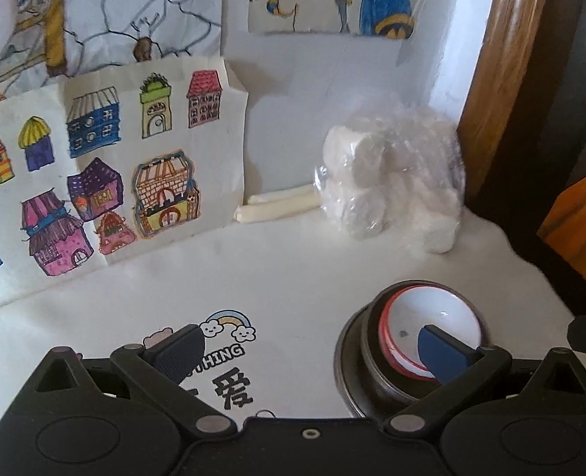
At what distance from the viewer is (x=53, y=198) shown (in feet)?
0.909

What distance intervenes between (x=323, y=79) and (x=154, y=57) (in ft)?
0.668

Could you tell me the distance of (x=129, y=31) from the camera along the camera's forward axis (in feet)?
0.735

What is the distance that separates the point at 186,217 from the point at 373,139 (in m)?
0.235

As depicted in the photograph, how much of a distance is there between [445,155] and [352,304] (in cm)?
21.9

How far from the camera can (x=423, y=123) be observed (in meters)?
0.383

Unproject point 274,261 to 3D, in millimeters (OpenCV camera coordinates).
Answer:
(-22, 27, 388)

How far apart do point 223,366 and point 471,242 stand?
371 mm

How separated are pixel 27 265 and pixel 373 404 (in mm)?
395

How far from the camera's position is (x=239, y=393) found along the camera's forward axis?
0.271 m

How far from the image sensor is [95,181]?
295mm

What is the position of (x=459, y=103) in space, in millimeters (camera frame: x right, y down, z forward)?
(263, -218, 450)

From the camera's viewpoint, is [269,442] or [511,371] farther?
[511,371]

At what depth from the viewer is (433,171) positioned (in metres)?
0.352

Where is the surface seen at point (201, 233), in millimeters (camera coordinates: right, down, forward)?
(-116, -6, 409)

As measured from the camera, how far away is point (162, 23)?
235mm

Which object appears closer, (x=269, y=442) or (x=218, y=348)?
(x=269, y=442)

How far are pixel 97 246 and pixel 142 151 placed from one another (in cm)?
12.7

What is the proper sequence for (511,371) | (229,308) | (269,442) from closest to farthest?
1. (269,442)
2. (511,371)
3. (229,308)

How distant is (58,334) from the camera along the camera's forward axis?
0.935 feet

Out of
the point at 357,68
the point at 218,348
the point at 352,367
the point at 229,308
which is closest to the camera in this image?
the point at 352,367

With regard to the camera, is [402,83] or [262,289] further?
[402,83]

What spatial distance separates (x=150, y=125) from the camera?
11.71 inches
